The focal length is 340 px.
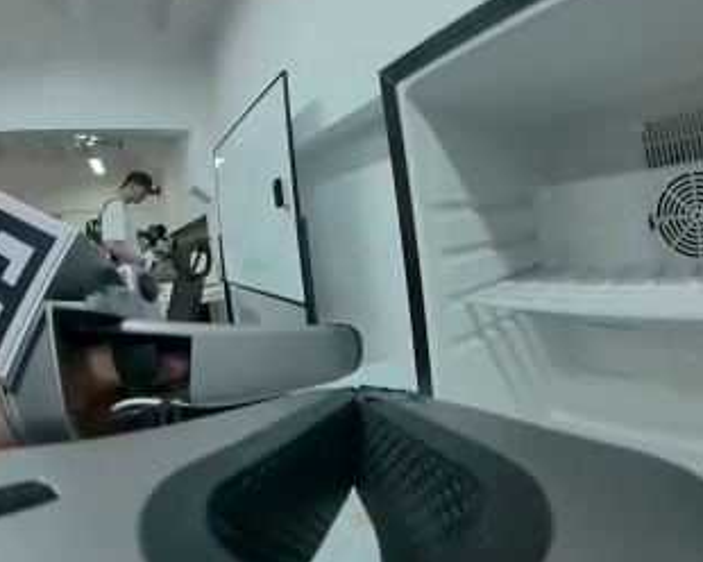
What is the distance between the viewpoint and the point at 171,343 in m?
0.12

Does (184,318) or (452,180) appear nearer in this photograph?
(452,180)

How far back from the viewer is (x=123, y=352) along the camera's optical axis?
12.3 centimetres

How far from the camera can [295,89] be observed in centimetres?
137.1

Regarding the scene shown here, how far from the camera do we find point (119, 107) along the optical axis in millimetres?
2330

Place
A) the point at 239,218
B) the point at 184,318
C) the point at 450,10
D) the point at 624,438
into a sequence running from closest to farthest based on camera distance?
the point at 624,438, the point at 450,10, the point at 184,318, the point at 239,218

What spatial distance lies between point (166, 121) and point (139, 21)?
1.04 meters

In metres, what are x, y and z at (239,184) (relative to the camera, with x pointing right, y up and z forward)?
(-0.590, 0.491, 1.683)

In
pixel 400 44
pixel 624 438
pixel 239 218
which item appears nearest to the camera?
pixel 624 438

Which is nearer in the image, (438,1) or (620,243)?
(620,243)

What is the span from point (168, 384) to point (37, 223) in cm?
8.3

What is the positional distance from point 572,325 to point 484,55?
329 millimetres

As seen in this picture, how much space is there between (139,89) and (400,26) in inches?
106.01

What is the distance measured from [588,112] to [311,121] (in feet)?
3.92

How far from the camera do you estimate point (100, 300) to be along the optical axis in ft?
0.40

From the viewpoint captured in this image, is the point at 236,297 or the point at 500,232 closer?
the point at 500,232

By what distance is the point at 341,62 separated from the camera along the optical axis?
1079 mm

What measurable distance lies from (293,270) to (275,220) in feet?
0.77

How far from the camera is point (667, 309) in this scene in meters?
0.17

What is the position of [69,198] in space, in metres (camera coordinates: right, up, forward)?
(-2.906, 0.735, 2.857)

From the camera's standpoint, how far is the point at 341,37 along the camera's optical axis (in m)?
1.05

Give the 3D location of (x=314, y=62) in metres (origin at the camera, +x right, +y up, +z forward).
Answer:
(-0.159, 0.897, 1.224)

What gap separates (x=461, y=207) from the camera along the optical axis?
0.30 m
